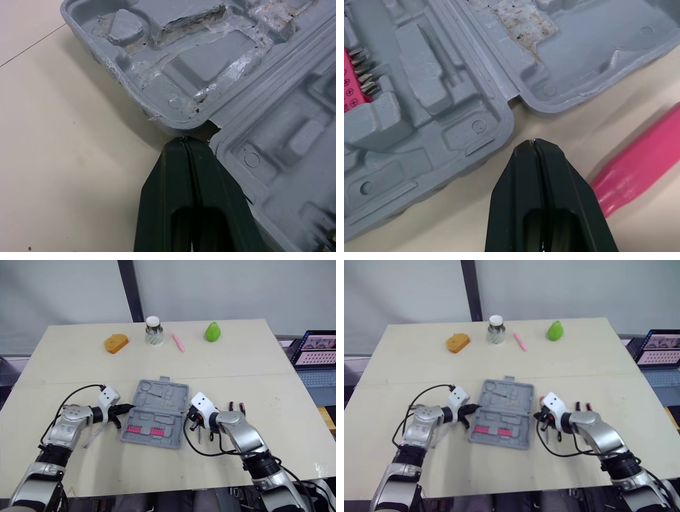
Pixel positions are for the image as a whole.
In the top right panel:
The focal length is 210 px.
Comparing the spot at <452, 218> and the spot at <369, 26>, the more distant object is the spot at <369, 26>.
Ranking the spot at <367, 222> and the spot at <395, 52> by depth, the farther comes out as the spot at <395, 52>.
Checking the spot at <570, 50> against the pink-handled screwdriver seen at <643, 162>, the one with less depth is the pink-handled screwdriver seen at <643, 162>.
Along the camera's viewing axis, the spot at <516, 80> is 11.6 centimetres out.
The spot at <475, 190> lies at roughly 11.9 centimetres from the camera.
